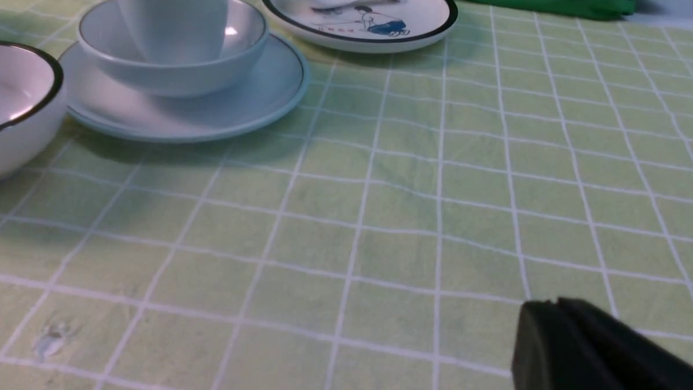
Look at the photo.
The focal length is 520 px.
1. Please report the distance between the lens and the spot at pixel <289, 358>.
0.249 meters.
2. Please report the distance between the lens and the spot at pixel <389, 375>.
0.246 meters.
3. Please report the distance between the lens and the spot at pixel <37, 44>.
0.446 meters.
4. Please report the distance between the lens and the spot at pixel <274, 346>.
0.253 meters.
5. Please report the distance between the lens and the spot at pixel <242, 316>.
0.264 meters.
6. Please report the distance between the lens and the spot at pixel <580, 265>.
0.308 meters.
